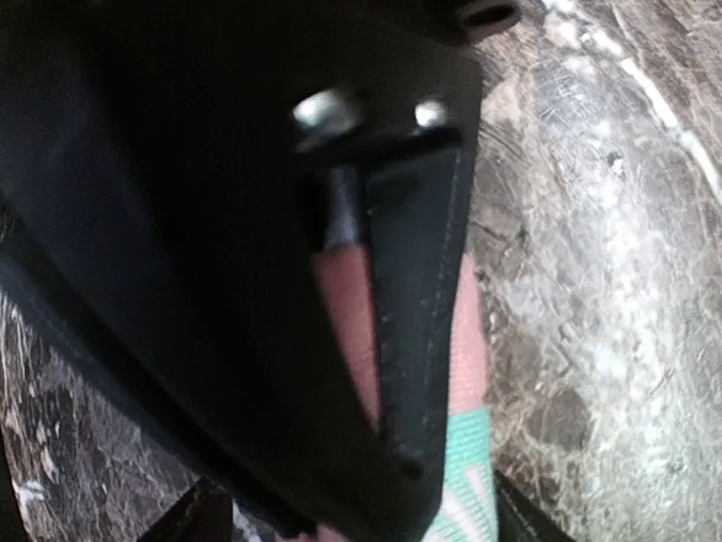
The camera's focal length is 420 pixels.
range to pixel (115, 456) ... 12.8 centimetres
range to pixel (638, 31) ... 9.6 centimetres
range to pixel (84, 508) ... 13.1 centimetres
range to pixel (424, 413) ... 5.7 centimetres
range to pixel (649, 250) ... 9.1 centimetres
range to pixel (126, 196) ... 2.1 centimetres
